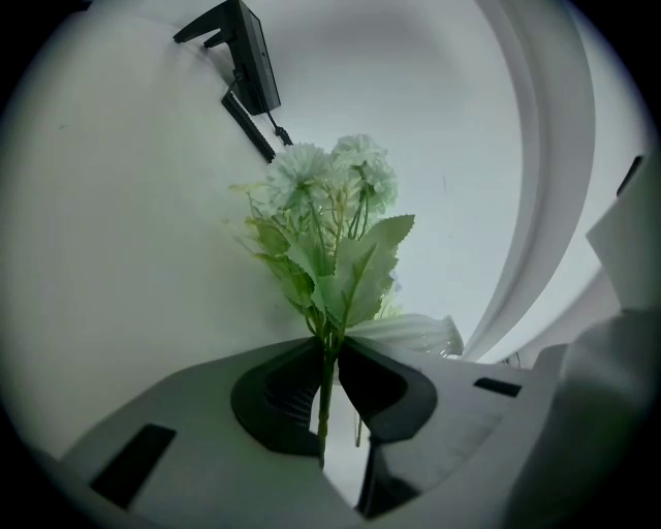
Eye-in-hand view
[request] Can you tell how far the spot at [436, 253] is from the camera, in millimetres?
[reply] 463
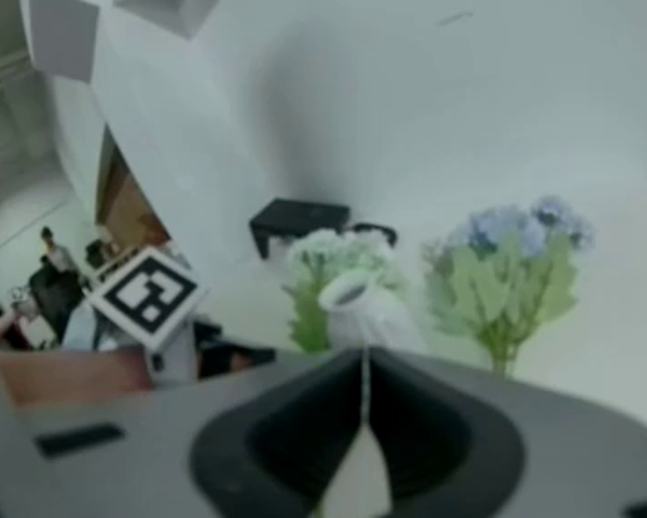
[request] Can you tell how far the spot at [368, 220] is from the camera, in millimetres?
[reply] 562
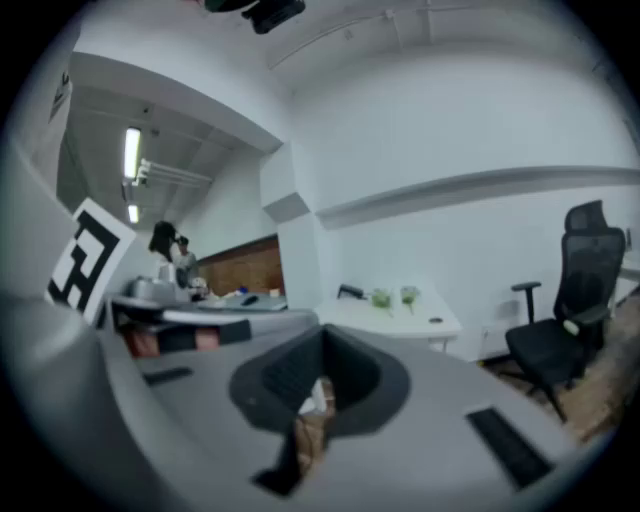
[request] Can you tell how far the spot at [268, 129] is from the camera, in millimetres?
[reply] 1051
